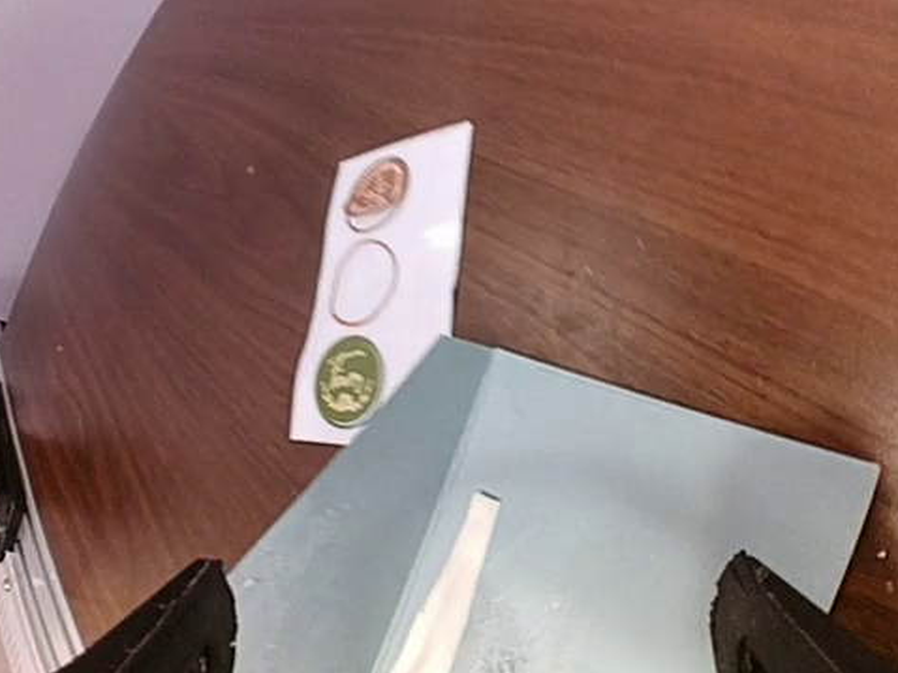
Would it be wrong to say the gripper is to the right of the green seal in the wrist camera image?
=> no
Gripper yanks the green seal sideways, camera view: which way does it go, left or right?
=> right
